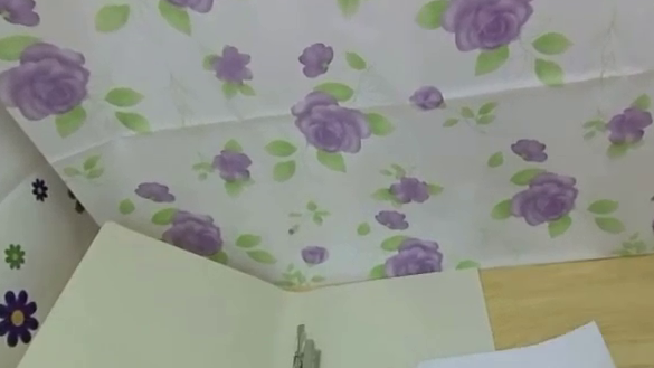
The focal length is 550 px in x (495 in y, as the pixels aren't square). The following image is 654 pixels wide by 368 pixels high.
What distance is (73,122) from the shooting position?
2.057 feet

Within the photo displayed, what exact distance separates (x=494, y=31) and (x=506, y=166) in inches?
7.07

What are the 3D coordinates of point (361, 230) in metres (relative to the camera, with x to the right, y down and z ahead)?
(0.046, 0.066, 0.708)

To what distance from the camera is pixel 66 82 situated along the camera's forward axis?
0.600m

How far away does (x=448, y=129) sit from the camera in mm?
598

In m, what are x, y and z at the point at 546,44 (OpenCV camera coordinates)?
(0.216, -0.152, 0.519)

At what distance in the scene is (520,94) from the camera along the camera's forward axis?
556mm

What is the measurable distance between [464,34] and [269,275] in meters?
0.443

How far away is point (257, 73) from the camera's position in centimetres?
59.7

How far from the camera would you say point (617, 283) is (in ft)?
2.115

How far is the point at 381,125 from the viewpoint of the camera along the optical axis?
60.5 cm

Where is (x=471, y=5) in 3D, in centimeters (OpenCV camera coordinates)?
(13.7, -18.6, 50.7)

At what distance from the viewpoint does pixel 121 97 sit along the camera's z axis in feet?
2.054

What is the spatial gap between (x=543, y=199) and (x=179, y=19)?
18.05 inches

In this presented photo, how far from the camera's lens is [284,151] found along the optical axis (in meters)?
0.649
